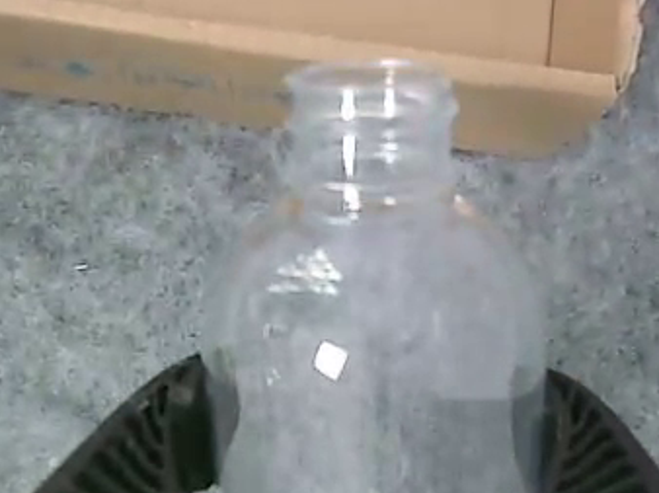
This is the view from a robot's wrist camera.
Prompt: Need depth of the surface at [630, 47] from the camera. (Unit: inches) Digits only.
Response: 6.7

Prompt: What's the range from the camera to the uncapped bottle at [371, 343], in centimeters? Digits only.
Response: 11.5

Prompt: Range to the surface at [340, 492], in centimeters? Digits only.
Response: 11.9

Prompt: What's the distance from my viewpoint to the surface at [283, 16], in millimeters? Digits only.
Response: 221

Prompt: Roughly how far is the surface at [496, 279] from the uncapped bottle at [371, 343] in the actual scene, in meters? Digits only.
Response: 0.020

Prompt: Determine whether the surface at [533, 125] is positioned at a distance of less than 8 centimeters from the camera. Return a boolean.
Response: false

